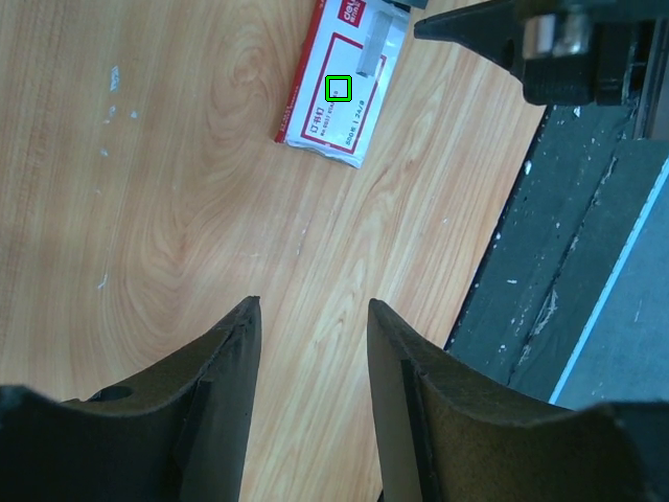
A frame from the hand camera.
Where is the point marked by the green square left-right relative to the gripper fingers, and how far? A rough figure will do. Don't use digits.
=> One centimetre right
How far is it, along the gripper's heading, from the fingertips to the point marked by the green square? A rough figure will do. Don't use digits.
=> Nine centimetres
